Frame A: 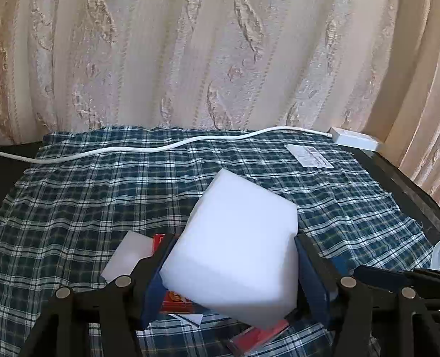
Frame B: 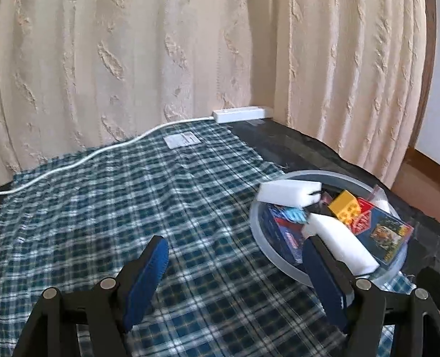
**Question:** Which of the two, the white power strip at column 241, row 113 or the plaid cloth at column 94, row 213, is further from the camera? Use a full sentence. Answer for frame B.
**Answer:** Of the two, the white power strip at column 241, row 113 and the plaid cloth at column 94, row 213, the farther is the white power strip.

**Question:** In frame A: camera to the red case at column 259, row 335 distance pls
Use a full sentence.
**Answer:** The red case at column 259, row 335 lies at roughly 13.3 cm from the camera.

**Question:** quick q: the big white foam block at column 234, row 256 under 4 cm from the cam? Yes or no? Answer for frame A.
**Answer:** No

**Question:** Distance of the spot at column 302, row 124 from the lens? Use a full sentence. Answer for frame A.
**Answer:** The range from the camera to the spot at column 302, row 124 is 46.9 cm.

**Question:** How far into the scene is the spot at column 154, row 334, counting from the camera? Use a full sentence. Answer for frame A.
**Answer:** The range from the camera to the spot at column 154, row 334 is 13.6 cm.

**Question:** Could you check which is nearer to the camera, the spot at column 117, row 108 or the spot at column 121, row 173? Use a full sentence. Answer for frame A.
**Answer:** The nearer to the camera, of the spot at column 117, row 108 and the spot at column 121, row 173, is the spot at column 121, row 173.

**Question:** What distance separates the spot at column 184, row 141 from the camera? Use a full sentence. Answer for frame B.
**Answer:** The range from the camera to the spot at column 184, row 141 is 53.7 cm.

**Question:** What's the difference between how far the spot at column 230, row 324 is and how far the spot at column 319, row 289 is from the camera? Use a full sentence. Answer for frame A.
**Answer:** The distance from the camera to the spot at column 230, row 324 exceeds that to the spot at column 319, row 289 by 8.1 cm.

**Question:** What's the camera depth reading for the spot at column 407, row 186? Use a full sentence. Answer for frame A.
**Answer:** Measured from the camera, the spot at column 407, row 186 is 38.2 cm away.

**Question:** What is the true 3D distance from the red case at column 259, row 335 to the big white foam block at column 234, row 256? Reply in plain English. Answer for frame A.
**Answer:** Straight-line distance, the red case at column 259, row 335 to the big white foam block at column 234, row 256: 10.0 cm.

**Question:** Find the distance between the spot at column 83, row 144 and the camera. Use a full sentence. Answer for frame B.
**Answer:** The distance between the camera and the spot at column 83, row 144 comes out to 51.8 cm.

